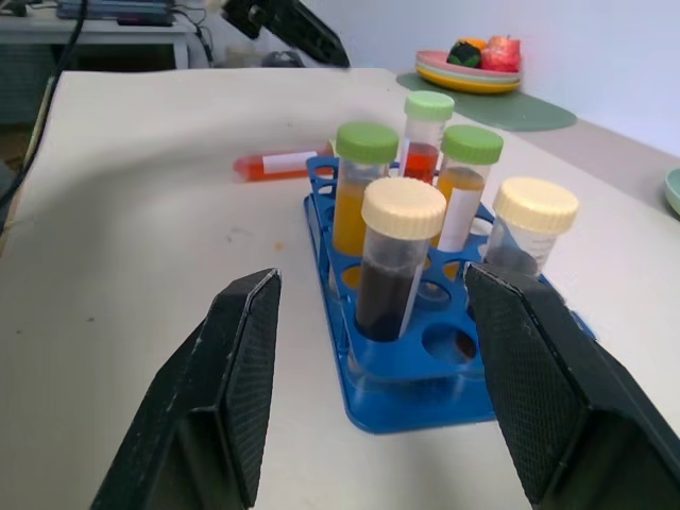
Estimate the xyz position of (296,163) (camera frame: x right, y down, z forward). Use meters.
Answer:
(-0.038, -0.095, 0.432)

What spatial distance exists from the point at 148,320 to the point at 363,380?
146 mm

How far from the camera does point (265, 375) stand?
8.1cm

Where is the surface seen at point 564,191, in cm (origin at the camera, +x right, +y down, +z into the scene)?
(11.0, -3.1, 19.9)

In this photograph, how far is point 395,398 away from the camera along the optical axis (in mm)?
226

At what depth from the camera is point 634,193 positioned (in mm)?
480

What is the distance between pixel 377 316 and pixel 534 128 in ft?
1.94

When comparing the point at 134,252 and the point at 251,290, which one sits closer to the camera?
the point at 251,290

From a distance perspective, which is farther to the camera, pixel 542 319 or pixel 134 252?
pixel 134 252

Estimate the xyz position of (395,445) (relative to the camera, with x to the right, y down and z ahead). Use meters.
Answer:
(0.031, 0.097, 0.212)

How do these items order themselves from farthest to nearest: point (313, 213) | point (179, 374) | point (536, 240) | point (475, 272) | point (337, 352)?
point (313, 213), point (337, 352), point (536, 240), point (475, 272), point (179, 374)

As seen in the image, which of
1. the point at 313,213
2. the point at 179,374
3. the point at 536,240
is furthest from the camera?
the point at 313,213

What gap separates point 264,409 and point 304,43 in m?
0.35

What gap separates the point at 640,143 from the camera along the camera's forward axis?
626mm

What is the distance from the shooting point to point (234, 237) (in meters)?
0.35

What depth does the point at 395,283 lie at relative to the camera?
19.3 centimetres

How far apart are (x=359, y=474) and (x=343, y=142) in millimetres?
177

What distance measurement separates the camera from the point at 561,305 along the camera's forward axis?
73 millimetres

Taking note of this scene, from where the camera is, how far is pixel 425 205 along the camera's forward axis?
0.586 ft

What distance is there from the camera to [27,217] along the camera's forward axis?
0.36 meters

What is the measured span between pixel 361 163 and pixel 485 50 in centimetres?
69.7
